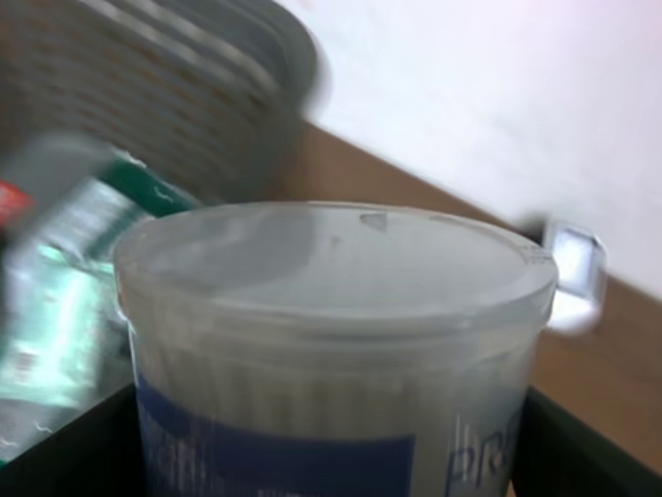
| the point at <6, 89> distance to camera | 15.7 inches |
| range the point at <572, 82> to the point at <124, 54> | 18.1 inches |
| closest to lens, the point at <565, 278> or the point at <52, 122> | The point at <52, 122> |
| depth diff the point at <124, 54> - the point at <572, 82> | -4.2 inches |
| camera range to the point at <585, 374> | 24.9 inches |
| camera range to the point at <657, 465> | 23.6 inches |
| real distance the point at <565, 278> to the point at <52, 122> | 24.9 inches |
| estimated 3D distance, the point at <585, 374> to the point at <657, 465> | 5.6 inches |
